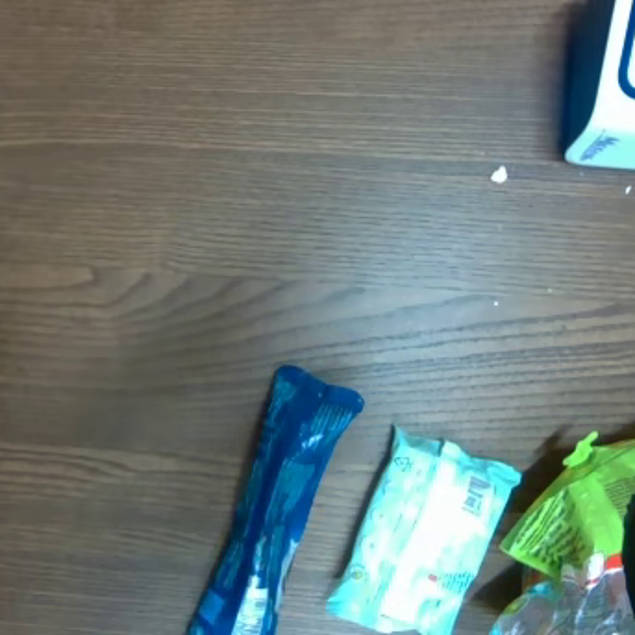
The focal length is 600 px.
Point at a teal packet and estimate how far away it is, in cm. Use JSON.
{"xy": [430, 532], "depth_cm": 37.1}
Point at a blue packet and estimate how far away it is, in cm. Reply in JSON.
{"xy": [282, 508], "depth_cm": 37.5}
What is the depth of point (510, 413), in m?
0.406
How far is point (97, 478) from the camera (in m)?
0.409
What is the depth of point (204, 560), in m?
0.404
